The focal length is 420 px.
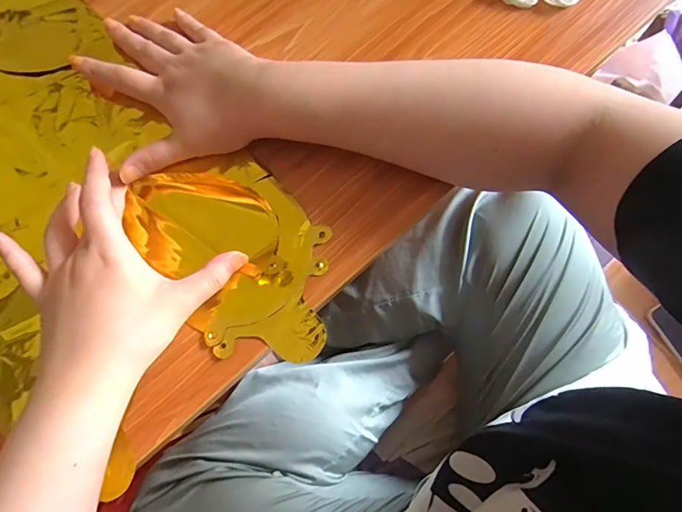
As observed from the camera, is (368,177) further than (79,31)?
No

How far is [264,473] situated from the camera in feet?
1.477

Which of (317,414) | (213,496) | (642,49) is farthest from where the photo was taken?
(642,49)

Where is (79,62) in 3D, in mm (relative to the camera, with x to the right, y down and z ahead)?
(-207, -154, 341)

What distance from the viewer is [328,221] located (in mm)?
330

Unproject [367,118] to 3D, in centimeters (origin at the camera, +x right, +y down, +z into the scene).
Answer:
(1.9, -9.7, 29.1)

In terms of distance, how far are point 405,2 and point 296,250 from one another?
24.3 centimetres

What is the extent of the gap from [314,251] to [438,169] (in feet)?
0.369

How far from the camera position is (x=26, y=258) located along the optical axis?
0.301m

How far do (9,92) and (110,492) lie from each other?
0.332 meters

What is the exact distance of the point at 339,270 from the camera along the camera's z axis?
325 mm

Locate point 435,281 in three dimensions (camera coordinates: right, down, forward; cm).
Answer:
(11.3, 3.0, 49.2)

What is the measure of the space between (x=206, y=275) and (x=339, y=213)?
0.109 m

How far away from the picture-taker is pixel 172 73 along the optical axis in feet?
1.093

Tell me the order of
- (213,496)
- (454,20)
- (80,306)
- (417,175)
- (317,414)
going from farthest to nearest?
(317,414) → (213,496) → (454,20) → (417,175) → (80,306)

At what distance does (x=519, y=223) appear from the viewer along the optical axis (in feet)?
1.521

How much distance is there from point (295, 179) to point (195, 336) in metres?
0.141

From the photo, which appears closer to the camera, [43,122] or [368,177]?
[368,177]

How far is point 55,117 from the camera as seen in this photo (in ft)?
1.186

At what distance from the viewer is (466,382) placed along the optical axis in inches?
22.35

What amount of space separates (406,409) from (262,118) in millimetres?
466

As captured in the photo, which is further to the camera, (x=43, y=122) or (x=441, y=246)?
(x=441, y=246)

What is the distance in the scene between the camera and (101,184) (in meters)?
0.295
